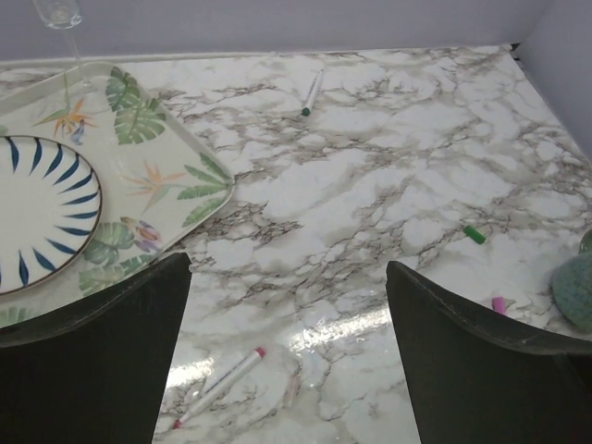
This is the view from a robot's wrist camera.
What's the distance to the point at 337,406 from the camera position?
It's roughly 39.2 centimetres from the lens.

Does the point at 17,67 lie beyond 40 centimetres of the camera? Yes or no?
Yes.

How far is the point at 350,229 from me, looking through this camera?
The depth is 49.4 centimetres.

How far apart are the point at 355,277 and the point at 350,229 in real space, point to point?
I get 6.8 centimetres.

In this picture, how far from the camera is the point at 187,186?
Around 47.4 centimetres.

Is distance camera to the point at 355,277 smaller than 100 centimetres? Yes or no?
Yes.

